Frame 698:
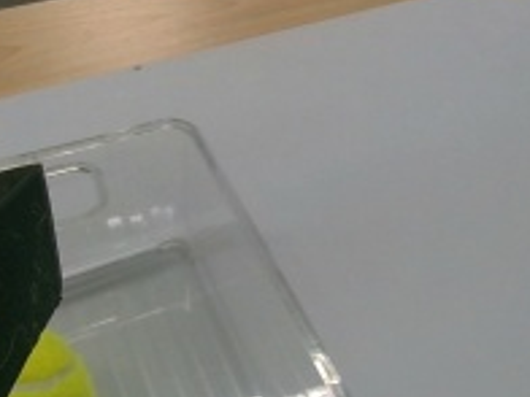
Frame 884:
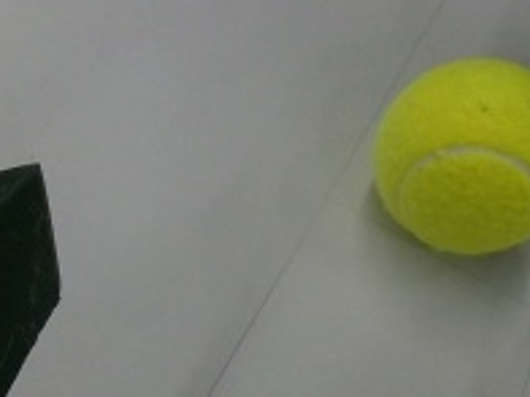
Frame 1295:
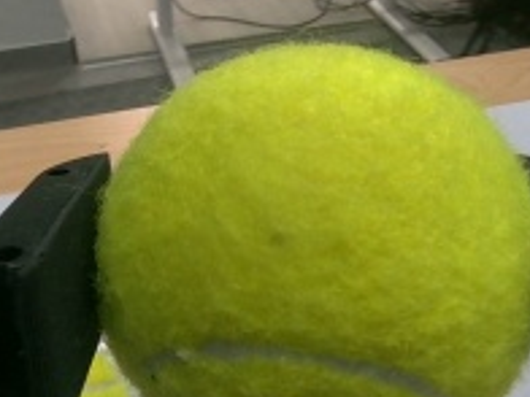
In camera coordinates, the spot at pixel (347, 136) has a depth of six centimetres.
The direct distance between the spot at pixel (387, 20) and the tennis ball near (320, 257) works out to two hundred nine centimetres.
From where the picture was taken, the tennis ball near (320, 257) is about six centimetres away.
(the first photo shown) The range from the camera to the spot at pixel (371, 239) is twenty-seven centimetres.
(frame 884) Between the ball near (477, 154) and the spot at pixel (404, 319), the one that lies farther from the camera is the spot at pixel (404, 319).
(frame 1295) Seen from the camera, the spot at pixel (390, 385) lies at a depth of six centimetres.
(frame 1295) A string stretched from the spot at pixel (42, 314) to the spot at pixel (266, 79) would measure four centimetres.
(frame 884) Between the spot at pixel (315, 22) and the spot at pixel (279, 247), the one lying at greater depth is the spot at pixel (315, 22).
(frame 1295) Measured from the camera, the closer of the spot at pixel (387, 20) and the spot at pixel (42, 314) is the spot at pixel (42, 314).
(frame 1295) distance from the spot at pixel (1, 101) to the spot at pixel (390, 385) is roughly one hundred seventy centimetres
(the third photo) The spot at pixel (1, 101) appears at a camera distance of one hundred fifty-eight centimetres.
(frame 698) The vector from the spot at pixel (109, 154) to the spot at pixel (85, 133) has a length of ten centimetres.
